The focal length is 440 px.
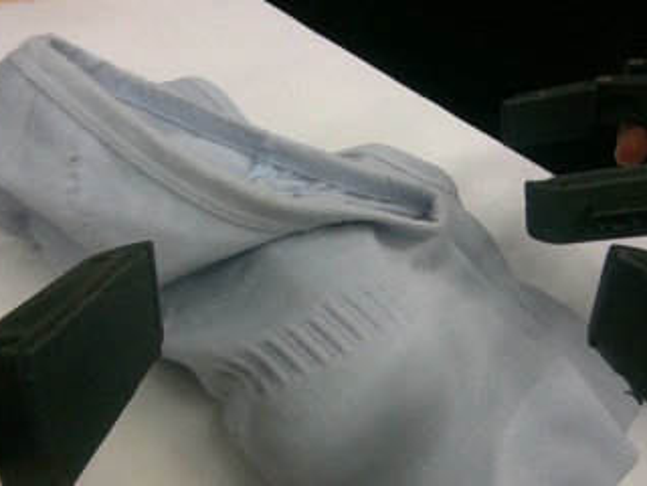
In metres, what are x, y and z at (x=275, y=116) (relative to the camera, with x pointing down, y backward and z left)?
(-0.090, -0.313, 0.034)

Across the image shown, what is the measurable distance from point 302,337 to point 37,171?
10.4 cm

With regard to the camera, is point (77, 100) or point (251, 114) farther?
point (251, 114)

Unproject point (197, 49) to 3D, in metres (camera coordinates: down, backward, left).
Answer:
(-0.152, -0.348, 0.100)

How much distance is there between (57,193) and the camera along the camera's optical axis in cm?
14.6

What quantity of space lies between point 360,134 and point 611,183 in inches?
8.19

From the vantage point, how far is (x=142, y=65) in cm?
31.3

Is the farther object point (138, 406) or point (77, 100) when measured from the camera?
point (138, 406)

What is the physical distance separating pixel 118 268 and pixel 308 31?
1.348 feet

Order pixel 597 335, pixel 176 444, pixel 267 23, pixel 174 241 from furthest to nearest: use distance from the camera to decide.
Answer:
1. pixel 267 23
2. pixel 176 444
3. pixel 174 241
4. pixel 597 335

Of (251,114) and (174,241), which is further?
(251,114)

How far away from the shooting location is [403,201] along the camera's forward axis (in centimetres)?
18.7

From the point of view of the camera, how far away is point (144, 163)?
14.0 centimetres

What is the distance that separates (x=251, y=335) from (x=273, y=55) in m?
0.30

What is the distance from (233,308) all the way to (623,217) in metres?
0.13

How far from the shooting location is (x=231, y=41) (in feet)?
1.22

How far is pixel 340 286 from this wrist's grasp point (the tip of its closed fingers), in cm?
3.3

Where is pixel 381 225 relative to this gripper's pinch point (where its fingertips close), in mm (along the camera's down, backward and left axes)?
(-14, -50, -9)

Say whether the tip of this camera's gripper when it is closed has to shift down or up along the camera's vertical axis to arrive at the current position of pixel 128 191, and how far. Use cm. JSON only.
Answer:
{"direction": "up", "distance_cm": 2.4}

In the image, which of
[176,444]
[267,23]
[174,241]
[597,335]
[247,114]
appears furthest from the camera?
[267,23]

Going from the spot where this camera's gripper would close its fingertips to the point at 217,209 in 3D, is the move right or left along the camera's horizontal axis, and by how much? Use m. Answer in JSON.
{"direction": "left", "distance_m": 0.045}

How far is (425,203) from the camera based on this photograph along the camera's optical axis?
18.6 cm

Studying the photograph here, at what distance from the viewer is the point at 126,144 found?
0.459ft

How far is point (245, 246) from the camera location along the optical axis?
15.1cm

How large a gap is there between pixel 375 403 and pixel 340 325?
0.03 metres

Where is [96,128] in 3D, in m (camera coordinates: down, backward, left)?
(-0.037, -0.143, 0.073)

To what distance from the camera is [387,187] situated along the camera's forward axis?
0.18 m
